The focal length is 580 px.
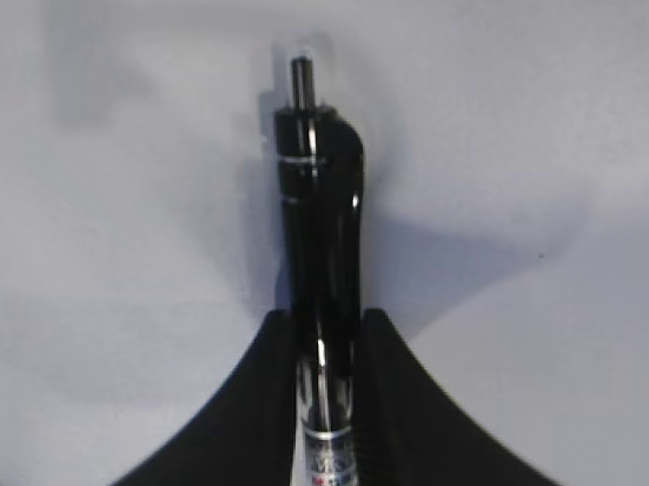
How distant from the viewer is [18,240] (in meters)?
0.119

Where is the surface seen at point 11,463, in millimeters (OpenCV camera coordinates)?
(-74, 52, 142)

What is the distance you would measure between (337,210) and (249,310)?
3.2 centimetres

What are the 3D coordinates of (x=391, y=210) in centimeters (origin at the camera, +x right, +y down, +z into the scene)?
(1.3, -0.7, 11.3)

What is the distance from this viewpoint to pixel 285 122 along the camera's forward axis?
101mm

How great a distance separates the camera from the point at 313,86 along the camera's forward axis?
0.102 m

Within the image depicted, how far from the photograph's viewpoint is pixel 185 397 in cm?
13.3

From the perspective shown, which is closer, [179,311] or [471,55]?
[471,55]

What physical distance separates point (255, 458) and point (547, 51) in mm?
82

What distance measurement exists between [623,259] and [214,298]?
83mm

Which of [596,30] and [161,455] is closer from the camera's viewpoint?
[161,455]

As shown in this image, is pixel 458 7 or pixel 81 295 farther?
pixel 81 295

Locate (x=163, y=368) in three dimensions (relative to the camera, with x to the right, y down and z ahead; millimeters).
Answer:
(-35, 28, 130)

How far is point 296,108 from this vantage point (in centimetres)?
10.1

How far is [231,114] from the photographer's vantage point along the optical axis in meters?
0.107

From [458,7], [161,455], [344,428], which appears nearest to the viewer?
[161,455]

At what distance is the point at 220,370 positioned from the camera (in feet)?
0.425

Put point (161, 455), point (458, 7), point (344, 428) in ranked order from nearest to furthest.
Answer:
point (161, 455) < point (458, 7) < point (344, 428)

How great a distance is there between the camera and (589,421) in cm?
13.1

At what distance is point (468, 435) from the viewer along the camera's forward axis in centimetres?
7.6

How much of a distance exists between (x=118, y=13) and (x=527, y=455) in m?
0.126

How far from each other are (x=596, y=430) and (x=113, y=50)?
12.8cm

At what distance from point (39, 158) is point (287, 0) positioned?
2.24 inches
